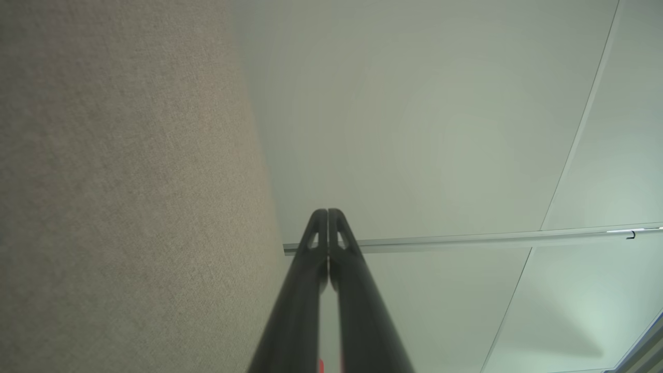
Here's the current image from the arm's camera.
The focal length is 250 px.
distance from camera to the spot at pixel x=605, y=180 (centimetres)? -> 76.9 cm
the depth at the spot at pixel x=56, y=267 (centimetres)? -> 12.1 cm
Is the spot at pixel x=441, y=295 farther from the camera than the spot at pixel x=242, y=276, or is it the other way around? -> the spot at pixel x=441, y=295
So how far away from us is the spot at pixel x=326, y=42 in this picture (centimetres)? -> 64.6 cm
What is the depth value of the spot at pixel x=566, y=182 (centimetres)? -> 77.8 cm
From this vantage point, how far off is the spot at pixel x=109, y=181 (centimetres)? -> 14.9 cm
